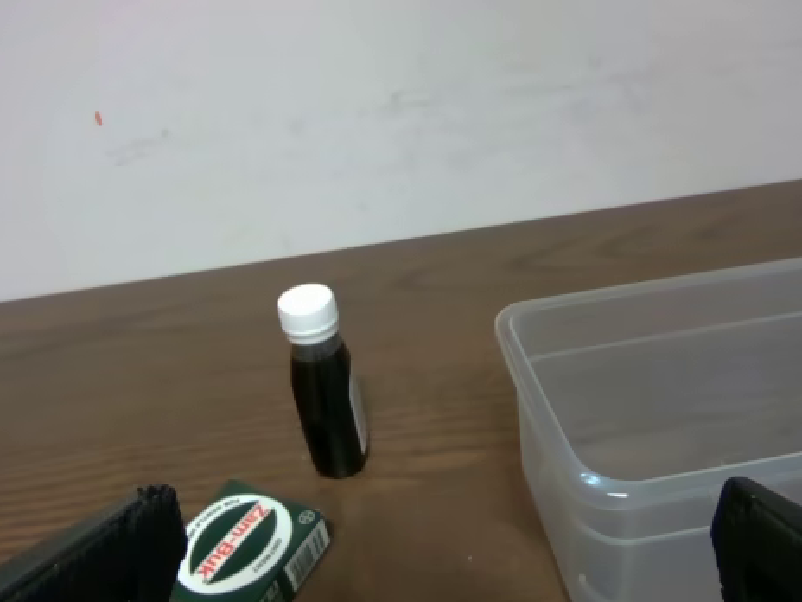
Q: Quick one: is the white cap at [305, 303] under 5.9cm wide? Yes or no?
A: yes
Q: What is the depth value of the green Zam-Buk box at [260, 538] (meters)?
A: about 0.279m
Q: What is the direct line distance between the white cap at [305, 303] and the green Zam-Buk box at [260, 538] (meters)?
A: about 0.121m
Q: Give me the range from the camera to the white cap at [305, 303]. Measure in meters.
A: about 0.298m
